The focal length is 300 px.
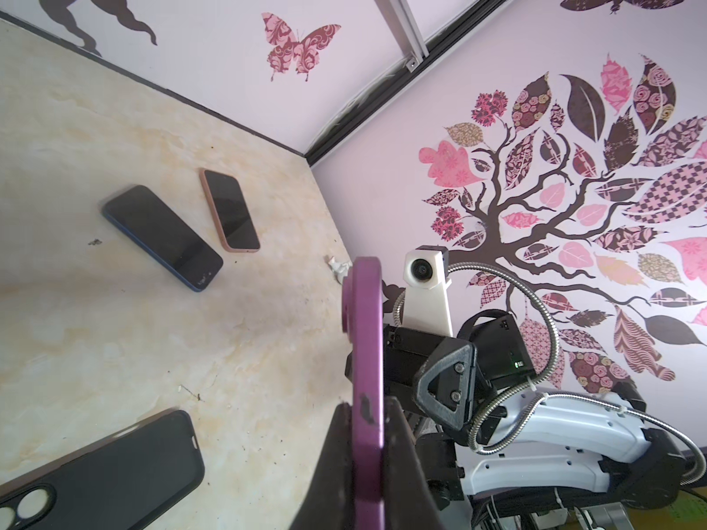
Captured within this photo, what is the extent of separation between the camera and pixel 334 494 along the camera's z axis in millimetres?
61

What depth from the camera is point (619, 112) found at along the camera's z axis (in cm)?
59.6

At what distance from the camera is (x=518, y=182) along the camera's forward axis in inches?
27.18

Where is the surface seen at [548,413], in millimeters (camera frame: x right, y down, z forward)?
(236, 168, 357)

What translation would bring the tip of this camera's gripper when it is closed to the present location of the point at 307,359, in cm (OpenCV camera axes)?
(-8.1, 10.5, 42.7)

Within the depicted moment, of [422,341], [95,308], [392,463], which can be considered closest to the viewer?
[392,463]

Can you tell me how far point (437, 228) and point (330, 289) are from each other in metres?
0.330

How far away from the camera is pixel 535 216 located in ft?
2.219

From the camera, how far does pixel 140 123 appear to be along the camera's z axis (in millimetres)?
459

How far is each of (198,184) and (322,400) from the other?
15.71 inches

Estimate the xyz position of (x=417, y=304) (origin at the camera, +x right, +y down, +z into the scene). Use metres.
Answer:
(0.062, 0.035, 0.285)

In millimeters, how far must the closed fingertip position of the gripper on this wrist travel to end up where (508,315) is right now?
286

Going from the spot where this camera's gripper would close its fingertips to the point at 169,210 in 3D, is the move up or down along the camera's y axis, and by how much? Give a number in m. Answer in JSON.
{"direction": "up", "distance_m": 0.119}

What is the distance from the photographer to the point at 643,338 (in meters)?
0.596

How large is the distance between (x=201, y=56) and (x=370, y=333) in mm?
678

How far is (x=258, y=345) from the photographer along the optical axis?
455 millimetres

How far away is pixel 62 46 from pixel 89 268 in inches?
12.59

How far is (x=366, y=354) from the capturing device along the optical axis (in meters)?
0.074

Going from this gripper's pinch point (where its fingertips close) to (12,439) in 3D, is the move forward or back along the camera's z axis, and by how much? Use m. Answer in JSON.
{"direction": "forward", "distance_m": 0.143}

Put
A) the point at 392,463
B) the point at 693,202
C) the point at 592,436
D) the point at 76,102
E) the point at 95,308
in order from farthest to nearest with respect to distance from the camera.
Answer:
1. the point at 693,202
2. the point at 76,102
3. the point at 592,436
4. the point at 95,308
5. the point at 392,463

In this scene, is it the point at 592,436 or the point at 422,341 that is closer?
the point at 422,341

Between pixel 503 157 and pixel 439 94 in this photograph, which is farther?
pixel 439 94

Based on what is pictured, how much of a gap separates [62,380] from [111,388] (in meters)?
0.037

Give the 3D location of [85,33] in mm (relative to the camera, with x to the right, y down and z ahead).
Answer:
(-404, -326, 445)

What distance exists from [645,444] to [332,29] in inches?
32.91

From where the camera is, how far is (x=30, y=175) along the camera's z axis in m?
0.317
